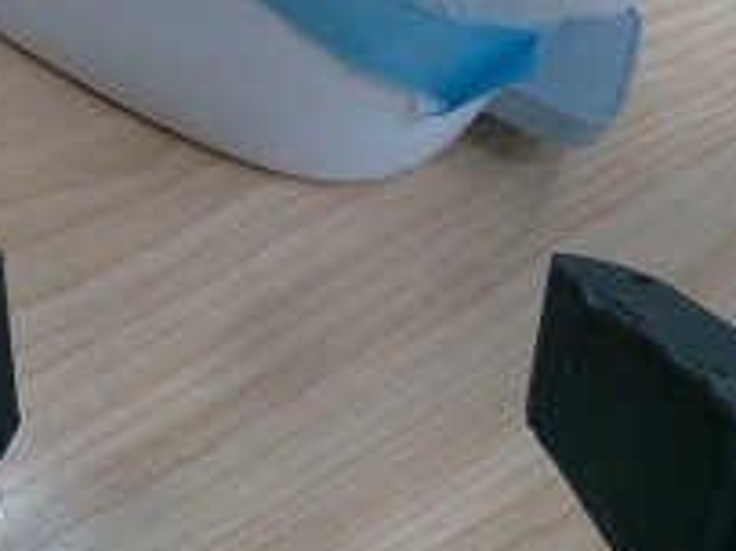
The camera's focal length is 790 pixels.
How far off is the surface at (596,411) from whoever took this picture?
Answer: Maybe 10.0 centimeters.
What is the Euclidean distance between the surface at (233,273) and the surface at (175,324)?
Answer: roughly 2.0 centimeters
Find the distance between the surface at (34,139) and the camera.
Answer: About 17.7 centimeters.
How far off is the surface at (679,494) from the surface at (70,295)?
Answer: Estimated: 11.9 centimeters.
how far apart the surface at (596,411) and the surface at (139,454)
Answer: 8.5 centimeters or so.
distance from camera to the surface at (679,494)?
Answer: 8.6 centimeters.
